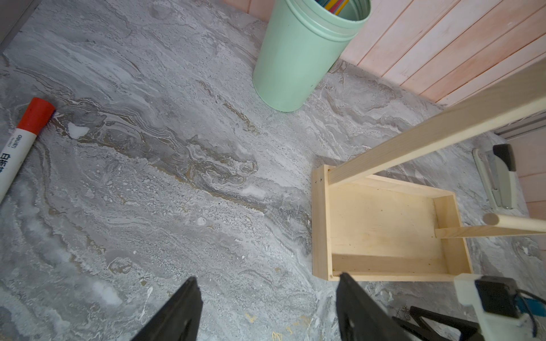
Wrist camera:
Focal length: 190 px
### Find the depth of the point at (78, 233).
Around 0.203 meters.

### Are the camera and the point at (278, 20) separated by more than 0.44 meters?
No

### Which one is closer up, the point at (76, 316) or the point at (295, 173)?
The point at (76, 316) is closer to the camera.

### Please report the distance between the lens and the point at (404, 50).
Roughly 0.420 meters from the viewpoint.

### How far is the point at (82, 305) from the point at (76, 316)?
I'd say 0.009 meters.

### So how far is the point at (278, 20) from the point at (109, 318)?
About 0.354 meters apart.

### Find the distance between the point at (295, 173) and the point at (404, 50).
Approximately 0.378 meters.

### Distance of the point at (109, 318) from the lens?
I'd say 0.194 meters.

